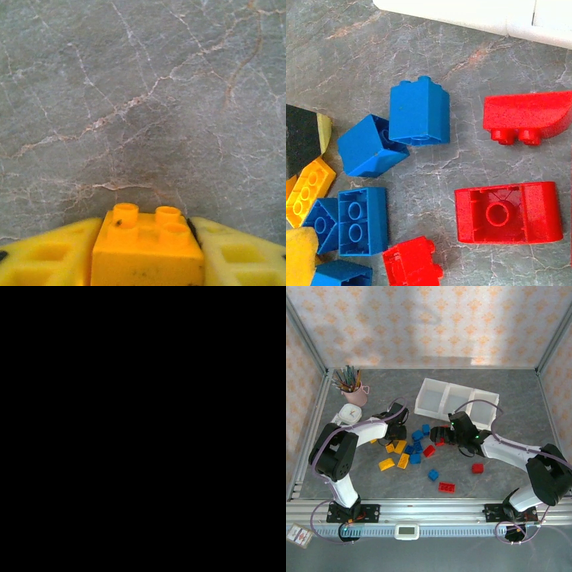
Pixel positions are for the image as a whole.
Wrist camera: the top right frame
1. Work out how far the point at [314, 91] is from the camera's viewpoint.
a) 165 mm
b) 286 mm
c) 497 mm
b) 286 mm
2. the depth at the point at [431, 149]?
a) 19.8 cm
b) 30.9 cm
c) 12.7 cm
a) 19.8 cm
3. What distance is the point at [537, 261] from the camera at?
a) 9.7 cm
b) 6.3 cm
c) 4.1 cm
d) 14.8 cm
d) 14.8 cm
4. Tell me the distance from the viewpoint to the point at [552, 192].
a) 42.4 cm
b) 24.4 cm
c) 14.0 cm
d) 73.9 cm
c) 14.0 cm
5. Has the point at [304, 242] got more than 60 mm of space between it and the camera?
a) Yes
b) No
a) Yes
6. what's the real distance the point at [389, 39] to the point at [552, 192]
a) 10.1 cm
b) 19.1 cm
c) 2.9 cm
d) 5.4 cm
b) 19.1 cm
